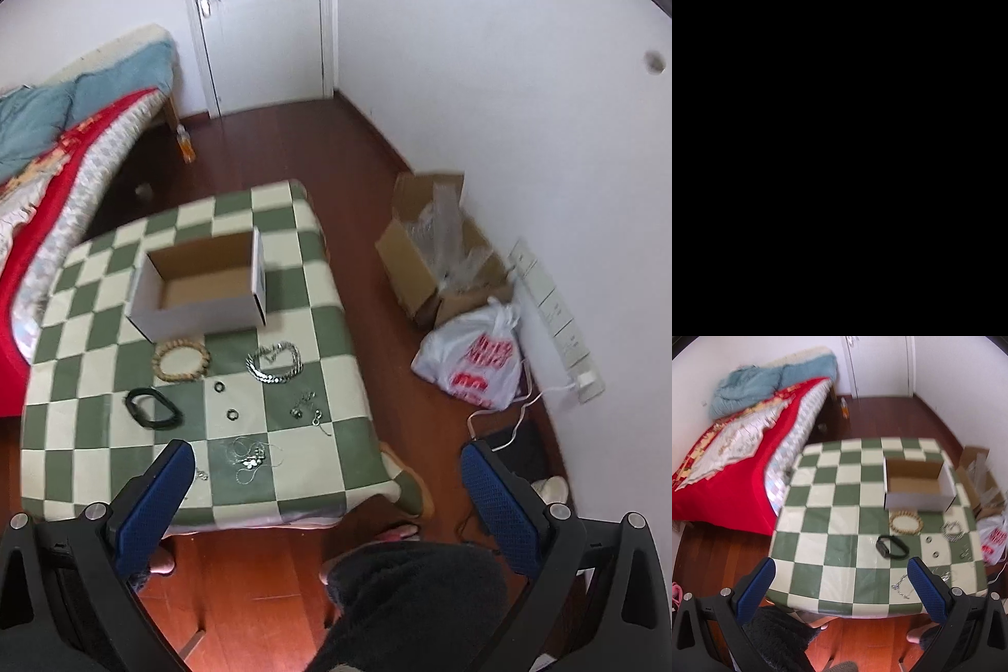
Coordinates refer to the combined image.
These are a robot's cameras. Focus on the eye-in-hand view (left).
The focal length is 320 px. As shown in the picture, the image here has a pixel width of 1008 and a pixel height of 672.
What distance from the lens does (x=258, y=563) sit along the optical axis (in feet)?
2.03

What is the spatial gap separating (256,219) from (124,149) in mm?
957

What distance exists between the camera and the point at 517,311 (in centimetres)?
74.4

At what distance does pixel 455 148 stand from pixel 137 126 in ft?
4.41

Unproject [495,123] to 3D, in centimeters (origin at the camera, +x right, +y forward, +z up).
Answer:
(44.1, 65.5, 59.2)

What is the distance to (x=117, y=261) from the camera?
502mm

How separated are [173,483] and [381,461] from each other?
0.30m

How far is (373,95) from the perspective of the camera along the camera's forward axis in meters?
1.38

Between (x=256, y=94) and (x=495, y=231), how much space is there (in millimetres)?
2084

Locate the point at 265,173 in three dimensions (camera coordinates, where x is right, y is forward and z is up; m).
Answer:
(-0.334, 1.386, 0.796)

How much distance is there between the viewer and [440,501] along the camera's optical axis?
0.70 metres

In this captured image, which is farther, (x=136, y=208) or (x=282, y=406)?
(x=136, y=208)

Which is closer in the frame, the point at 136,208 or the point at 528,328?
the point at 528,328

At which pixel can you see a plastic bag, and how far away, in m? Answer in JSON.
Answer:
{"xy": [477, 362], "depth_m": 0.706}

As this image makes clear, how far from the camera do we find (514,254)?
30.33 inches

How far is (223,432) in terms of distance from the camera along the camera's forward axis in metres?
0.35

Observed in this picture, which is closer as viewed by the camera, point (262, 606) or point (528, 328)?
point (262, 606)

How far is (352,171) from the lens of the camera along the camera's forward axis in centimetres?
138.6
